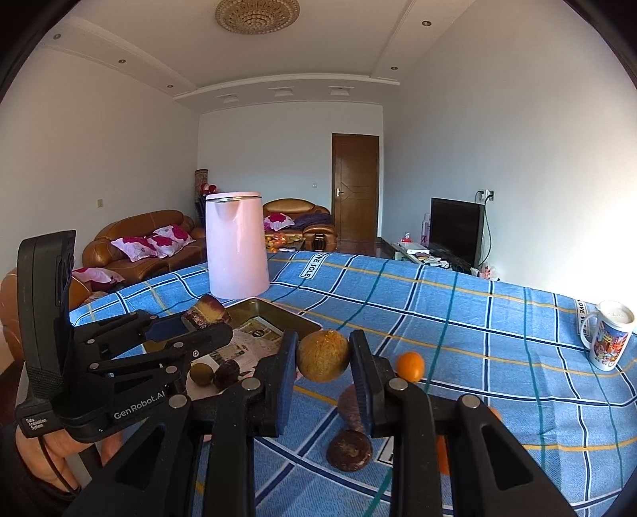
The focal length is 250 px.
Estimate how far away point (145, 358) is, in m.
0.109
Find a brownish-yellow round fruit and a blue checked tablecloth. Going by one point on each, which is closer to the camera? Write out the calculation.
Brownish-yellow round fruit: at (323, 355), depth: about 10.4 cm
Blue checked tablecloth: at (477, 358), depth: about 28.3 cm
Depths: 10.4 < 28.3
Closer to the camera: brownish-yellow round fruit
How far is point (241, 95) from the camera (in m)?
3.235
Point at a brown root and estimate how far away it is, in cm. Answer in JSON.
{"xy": [350, 441], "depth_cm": 16.5}
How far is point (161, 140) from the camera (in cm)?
280.7
